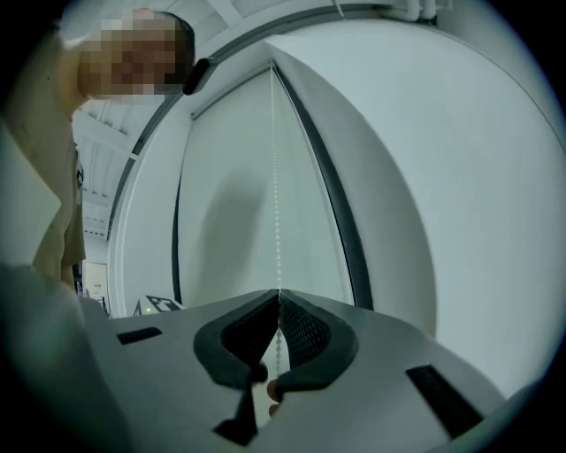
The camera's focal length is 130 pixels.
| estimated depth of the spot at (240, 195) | 45.1 cm |
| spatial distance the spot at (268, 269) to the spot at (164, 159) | 86.0 cm |
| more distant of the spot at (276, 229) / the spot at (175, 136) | the spot at (175, 136) |
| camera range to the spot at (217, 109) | 70.8 cm |
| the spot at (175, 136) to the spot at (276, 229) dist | 98.2 cm |
